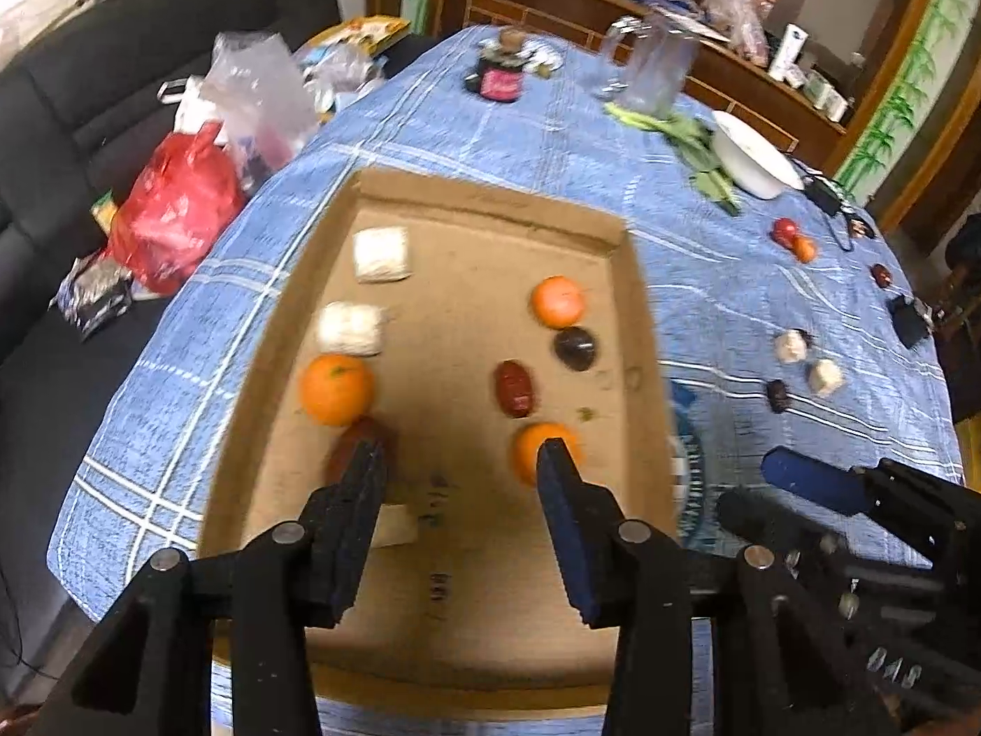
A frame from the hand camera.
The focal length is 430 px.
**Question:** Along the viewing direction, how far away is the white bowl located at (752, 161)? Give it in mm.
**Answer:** Roughly 389 mm.

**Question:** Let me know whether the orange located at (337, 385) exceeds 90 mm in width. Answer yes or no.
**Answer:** no

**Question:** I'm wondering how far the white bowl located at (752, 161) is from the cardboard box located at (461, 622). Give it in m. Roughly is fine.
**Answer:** 0.53 m or so.

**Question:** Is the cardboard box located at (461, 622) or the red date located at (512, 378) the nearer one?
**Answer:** The cardboard box, it seems.

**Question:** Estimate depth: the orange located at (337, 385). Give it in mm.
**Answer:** It's about 191 mm away.

